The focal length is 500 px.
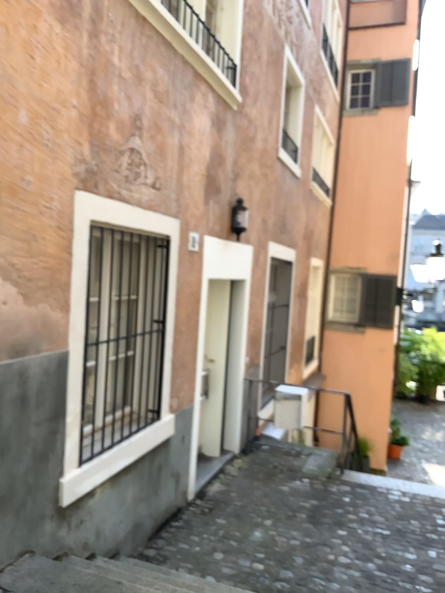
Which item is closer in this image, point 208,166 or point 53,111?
point 53,111

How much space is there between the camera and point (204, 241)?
15.0 ft

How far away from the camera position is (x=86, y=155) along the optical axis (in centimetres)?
276

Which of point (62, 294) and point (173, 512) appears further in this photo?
point (173, 512)

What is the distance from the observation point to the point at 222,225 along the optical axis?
486 centimetres

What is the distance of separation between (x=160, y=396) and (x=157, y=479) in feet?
2.15

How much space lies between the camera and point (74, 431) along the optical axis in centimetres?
282

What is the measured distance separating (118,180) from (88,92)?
54cm

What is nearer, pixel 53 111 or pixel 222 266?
pixel 53 111

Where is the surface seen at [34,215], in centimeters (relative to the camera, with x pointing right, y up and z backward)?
(-91, 38, -241)

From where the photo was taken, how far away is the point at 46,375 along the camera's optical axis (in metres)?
2.57

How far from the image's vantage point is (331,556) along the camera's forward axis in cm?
379

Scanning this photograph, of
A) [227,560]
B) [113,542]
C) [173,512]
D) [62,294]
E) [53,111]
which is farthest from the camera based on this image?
[173,512]

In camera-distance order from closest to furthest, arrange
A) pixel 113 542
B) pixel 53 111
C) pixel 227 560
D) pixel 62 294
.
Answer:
pixel 53 111 < pixel 62 294 < pixel 113 542 < pixel 227 560

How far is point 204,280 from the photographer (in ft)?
15.2

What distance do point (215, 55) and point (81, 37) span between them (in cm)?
212

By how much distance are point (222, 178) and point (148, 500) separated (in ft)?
9.53

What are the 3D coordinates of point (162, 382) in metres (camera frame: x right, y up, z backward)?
(-0.48, -0.69, -3.92)

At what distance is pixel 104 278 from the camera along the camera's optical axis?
356 cm

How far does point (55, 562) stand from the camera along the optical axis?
2.56m

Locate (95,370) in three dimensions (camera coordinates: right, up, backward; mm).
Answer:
(-892, -527, -3471)

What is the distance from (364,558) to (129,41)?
13.1ft

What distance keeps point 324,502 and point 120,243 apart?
3.03 m
